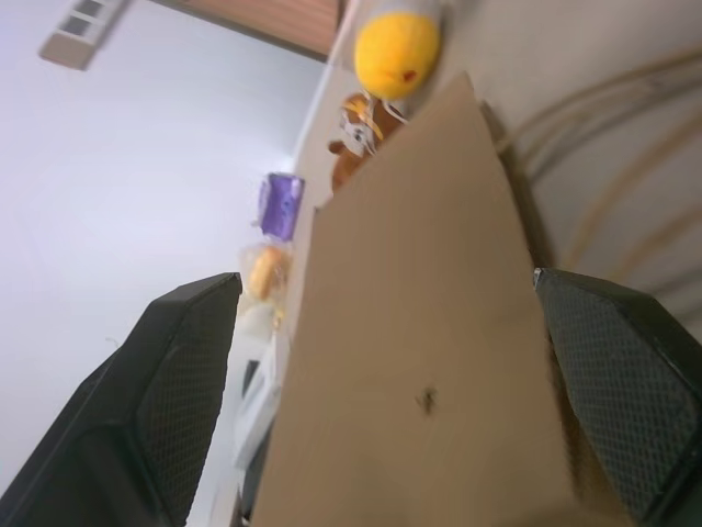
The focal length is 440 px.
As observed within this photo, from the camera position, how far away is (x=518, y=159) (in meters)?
0.199

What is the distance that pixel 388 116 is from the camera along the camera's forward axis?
0.328 meters

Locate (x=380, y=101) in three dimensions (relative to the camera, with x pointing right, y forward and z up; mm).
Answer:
(23, 332, 125)

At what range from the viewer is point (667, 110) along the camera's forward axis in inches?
5.21

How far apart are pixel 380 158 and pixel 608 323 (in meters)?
0.207

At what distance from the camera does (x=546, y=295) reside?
0.097 m

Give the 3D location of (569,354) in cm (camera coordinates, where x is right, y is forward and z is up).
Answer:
(4.5, 8.7, -1.9)

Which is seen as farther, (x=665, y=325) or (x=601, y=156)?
(x=601, y=156)

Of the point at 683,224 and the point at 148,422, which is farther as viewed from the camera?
the point at 683,224

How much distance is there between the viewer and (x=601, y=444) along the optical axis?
0.247ft

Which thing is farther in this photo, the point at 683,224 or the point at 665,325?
the point at 683,224

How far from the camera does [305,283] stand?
0.285 meters

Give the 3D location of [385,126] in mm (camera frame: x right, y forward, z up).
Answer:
(27, 327, 103)

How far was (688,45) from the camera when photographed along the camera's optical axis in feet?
0.430

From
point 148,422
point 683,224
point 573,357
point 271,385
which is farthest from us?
point 271,385

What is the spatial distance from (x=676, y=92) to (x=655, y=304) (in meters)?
0.097

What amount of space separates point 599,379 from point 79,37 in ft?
3.942

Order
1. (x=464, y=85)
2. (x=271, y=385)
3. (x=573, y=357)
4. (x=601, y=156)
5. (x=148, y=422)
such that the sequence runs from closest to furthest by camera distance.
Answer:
(x=148, y=422) → (x=573, y=357) → (x=601, y=156) → (x=464, y=85) → (x=271, y=385)

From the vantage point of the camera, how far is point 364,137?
0.339 metres

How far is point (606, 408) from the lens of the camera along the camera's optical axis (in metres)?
0.075

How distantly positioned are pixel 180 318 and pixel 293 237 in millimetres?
691

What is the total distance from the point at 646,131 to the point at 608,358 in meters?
0.101
